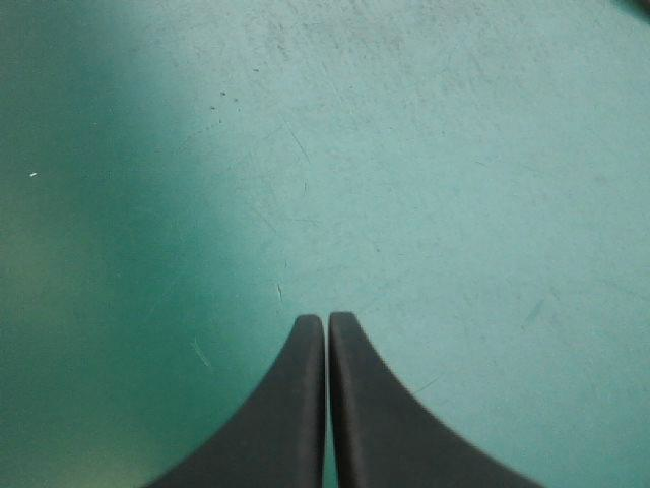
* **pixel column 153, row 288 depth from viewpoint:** 29.5 centimetres
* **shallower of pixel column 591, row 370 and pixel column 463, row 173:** Pixel column 591, row 370
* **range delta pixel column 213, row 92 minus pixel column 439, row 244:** 5.1 centimetres
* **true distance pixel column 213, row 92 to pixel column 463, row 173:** 18.1 centimetres
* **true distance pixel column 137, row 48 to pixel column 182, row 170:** 11.3 centimetres
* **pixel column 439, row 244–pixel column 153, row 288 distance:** 17.1 centimetres
